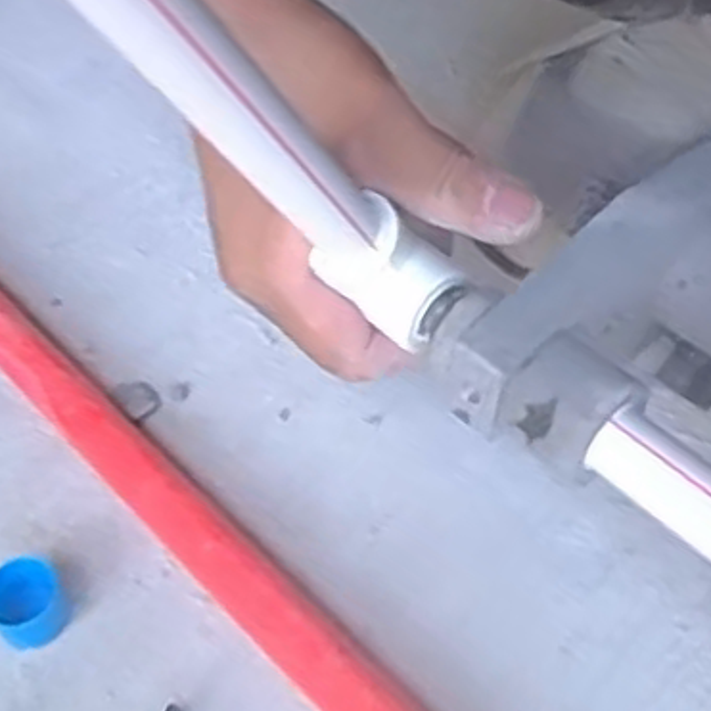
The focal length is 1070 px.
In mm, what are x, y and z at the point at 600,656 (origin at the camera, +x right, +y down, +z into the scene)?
(78, 94, 348)

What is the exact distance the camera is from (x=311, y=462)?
0.398 m

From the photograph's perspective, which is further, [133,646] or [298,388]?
[298,388]

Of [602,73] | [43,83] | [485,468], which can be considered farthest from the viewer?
[43,83]

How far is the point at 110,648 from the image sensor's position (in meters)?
0.358

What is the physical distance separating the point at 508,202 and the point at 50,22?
1.159ft

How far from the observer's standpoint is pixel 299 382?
41.7 cm

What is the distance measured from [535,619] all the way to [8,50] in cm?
39.8

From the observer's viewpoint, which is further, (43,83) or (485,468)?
(43,83)

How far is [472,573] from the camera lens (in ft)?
1.212

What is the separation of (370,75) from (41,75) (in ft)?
0.960

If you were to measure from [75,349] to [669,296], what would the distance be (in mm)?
234

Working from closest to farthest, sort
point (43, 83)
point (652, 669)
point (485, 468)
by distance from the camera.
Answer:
point (652, 669), point (485, 468), point (43, 83)

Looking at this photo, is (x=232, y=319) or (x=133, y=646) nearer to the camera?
(x=133, y=646)

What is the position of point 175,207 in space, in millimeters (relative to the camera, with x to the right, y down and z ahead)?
(-81, -67, 484)

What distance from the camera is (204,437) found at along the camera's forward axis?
0.405m

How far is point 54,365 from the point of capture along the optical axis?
406 mm

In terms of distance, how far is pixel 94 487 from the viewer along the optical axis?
0.397m

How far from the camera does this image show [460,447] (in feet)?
1.306

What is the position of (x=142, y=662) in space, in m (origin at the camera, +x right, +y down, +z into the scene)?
(-0.067, 0.096, 0.354)

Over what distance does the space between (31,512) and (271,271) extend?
0.138 metres

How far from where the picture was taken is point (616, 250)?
1.033 ft

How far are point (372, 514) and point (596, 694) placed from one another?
0.312ft
